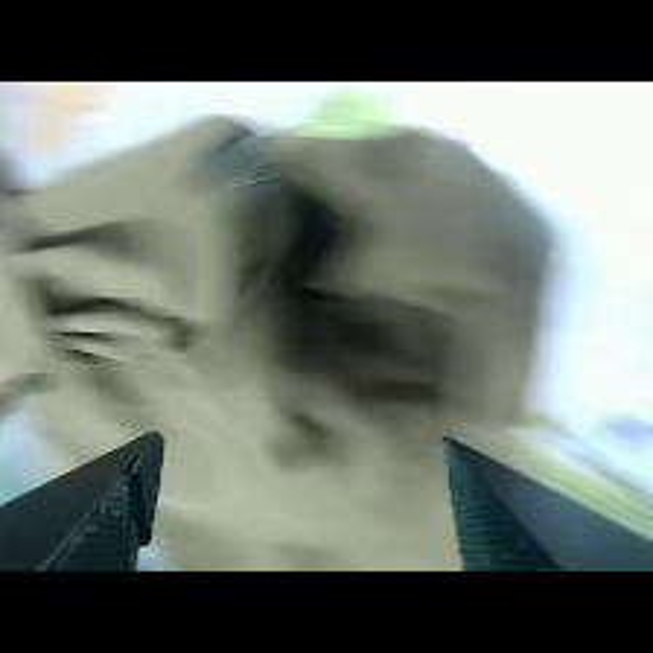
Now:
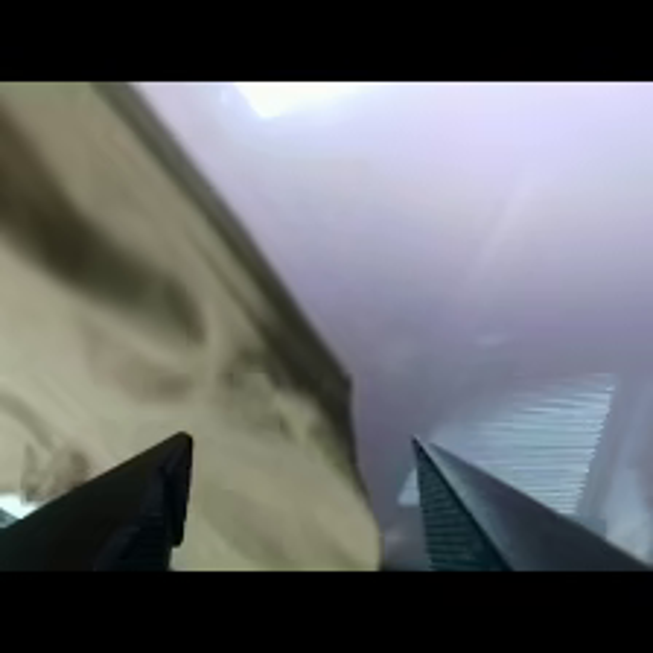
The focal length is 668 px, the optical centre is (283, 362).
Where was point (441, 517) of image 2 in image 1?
on the gripper
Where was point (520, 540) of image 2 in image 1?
on the gripper
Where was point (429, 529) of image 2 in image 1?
on the gripper
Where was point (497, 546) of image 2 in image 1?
on the gripper
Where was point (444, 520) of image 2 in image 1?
on the gripper
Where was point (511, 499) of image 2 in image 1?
on the gripper
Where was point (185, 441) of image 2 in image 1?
on the gripper
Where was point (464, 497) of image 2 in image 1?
on the gripper
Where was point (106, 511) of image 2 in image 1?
on the gripper
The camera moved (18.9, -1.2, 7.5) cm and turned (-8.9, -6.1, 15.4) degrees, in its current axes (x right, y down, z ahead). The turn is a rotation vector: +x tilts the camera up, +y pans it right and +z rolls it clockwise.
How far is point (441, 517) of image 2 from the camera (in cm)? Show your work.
In image 1: it moves with the camera, so can't triangulate
Depth ≈ 14.3 cm
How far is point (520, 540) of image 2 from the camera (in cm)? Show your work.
In image 1: it moves with the camera, so can't triangulate
Depth ≈ 10.8 cm
